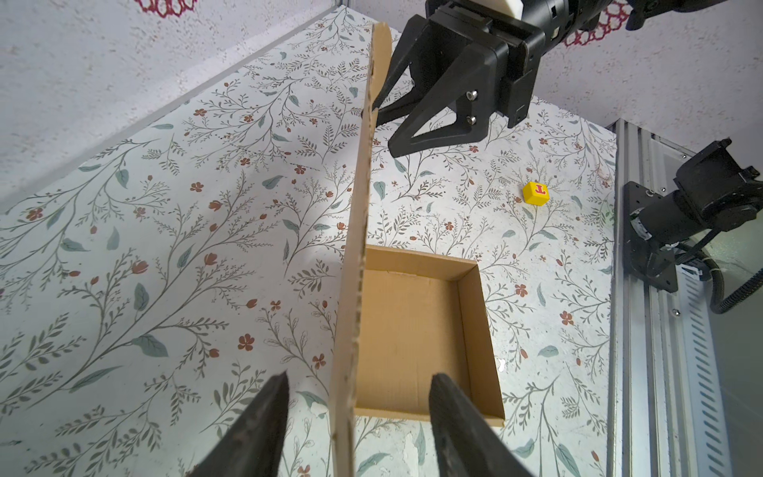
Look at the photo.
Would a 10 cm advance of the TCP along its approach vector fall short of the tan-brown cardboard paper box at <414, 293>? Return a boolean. true
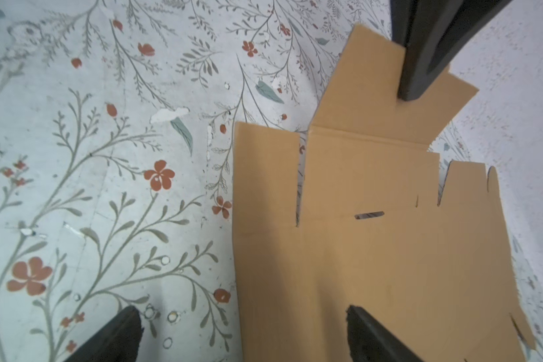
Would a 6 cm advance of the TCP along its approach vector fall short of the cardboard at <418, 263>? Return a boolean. true
